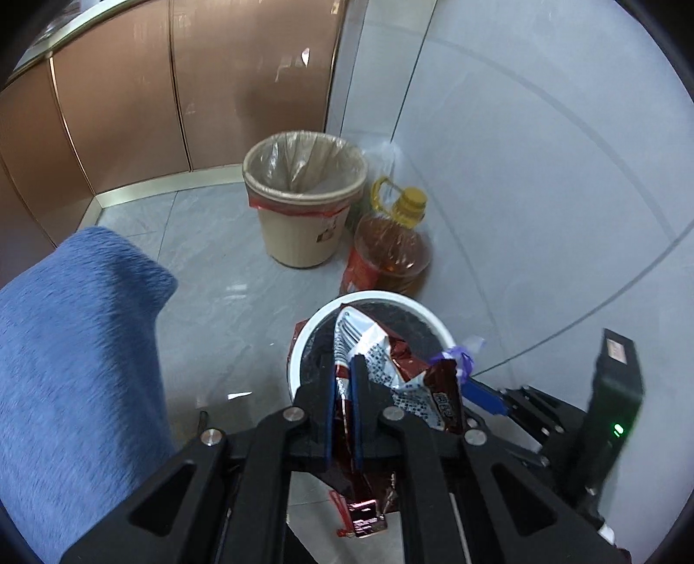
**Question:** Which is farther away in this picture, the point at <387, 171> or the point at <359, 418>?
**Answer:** the point at <387, 171>

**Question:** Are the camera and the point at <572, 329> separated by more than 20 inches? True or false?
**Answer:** false

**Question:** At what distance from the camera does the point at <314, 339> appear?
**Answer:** around 14.5 inches

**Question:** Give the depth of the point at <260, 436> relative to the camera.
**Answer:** around 2.6 inches

